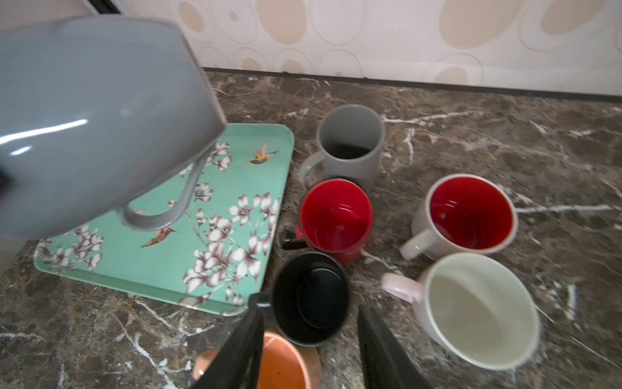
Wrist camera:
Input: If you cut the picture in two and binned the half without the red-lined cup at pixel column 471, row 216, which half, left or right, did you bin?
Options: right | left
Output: left
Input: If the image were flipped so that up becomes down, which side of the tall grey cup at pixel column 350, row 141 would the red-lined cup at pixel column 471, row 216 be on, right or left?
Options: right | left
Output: right
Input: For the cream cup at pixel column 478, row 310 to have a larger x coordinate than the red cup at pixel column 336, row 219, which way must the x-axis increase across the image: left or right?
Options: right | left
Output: right
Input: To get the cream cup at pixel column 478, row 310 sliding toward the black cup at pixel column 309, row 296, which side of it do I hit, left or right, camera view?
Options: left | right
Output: right
